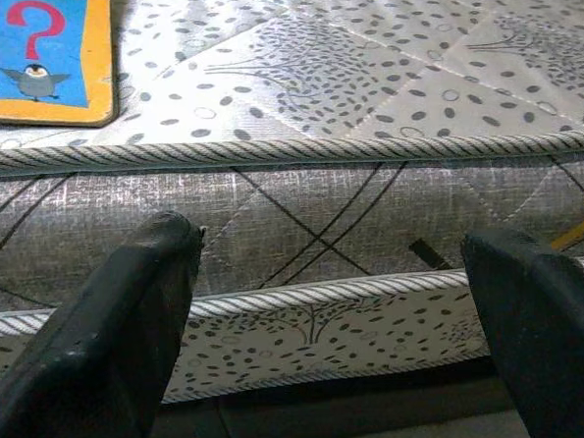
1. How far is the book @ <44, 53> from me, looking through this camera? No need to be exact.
8 inches.
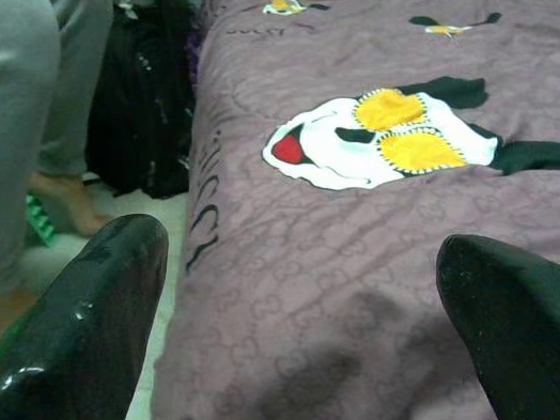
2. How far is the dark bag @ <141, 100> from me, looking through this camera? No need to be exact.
39 inches.
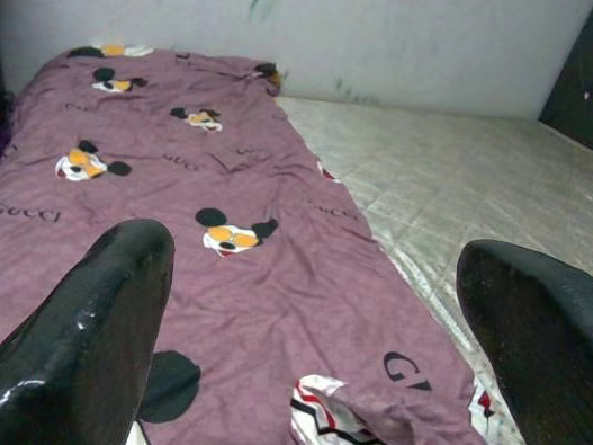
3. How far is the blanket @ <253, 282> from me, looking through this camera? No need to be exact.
26 inches.
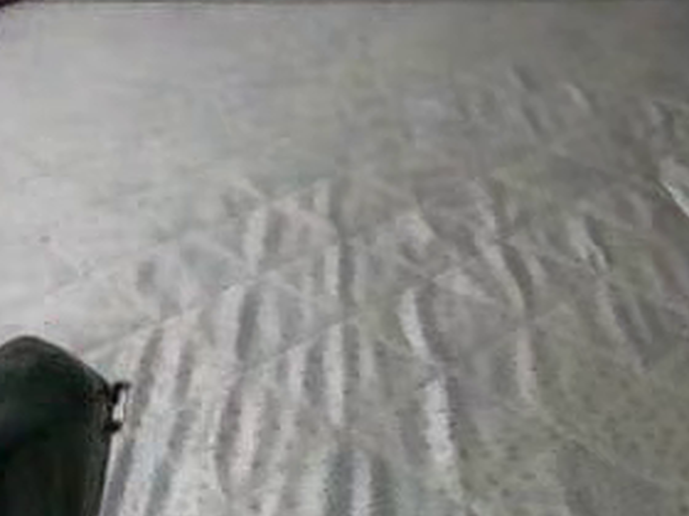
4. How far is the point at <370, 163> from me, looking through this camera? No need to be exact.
40 inches.
